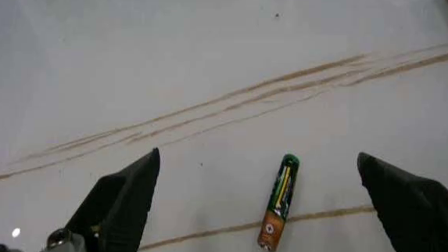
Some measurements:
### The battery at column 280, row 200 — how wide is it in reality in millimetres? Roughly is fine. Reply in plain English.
I'd put it at 11 mm.

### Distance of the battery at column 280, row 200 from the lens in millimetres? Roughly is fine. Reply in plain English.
About 136 mm from the camera.

